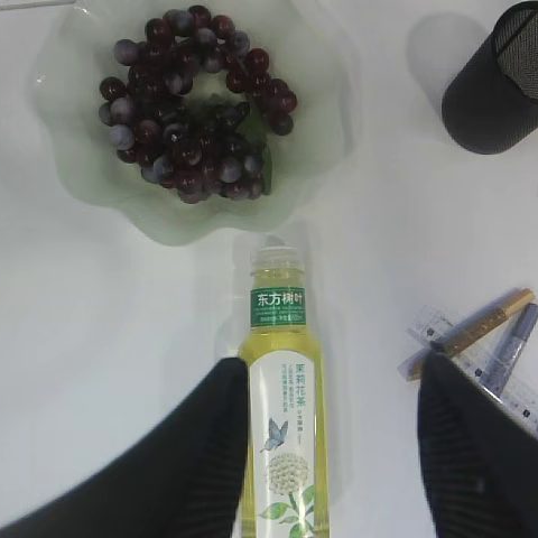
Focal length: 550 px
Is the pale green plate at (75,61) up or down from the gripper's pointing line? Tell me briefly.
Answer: Move up.
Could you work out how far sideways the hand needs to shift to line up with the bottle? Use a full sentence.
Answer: The left/right gap between the gripper fingers and the bottle measures 1.1 in left.
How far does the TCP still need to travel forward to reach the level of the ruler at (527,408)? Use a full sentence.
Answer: The axial distance from the jaws to the ruler at (527,408) is 10.7 in.
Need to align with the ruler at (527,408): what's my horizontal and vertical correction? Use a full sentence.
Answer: To line the gripper up with the ruler at (527,408), it should move 6.3 in right and 8.1 in down.
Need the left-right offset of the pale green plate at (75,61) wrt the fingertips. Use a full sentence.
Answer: The off-center distance of the pale green plate at (75,61) from the gripper centerline is 7.2 in left.
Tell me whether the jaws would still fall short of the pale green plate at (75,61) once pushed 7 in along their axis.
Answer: yes
